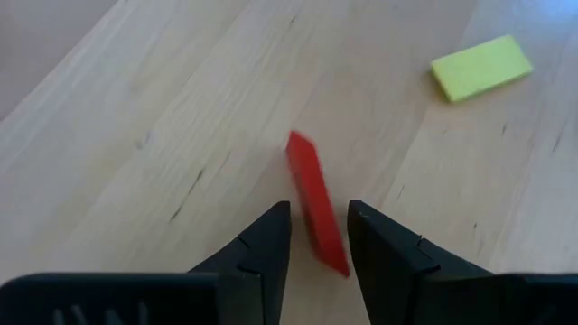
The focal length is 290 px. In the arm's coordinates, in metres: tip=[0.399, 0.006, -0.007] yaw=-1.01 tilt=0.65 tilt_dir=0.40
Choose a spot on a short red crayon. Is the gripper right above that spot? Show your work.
Short red crayon: at (315, 203)
Where the gripper would land: (318, 216)
Gap right in the image ≈ -0.004 m
Gap up in the image ≈ 0.003 m
Image right, in the arm's axes = (cos(yaw), sin(yaw)) = (cos(-1.01), sin(-1.01)) = (0.532, -0.847)
Image up, in the arm's axes = (-sin(yaw), cos(yaw)) = (0.847, 0.532)
Move = gap right × image right + gap up × image up = -0.004 × (0.532, -0.847) + 0.003 × (0.847, 0.532) = (0.000, 0.005) m
New position = tip + move = (0.399, 0.006) + (0.000, 0.005) = (0.399, 0.011) m
Length of the move = √(0.000² + 0.005²) = 0.005 m
Lined up (within 0.02 m)? 0.005 < 0.02, so yes
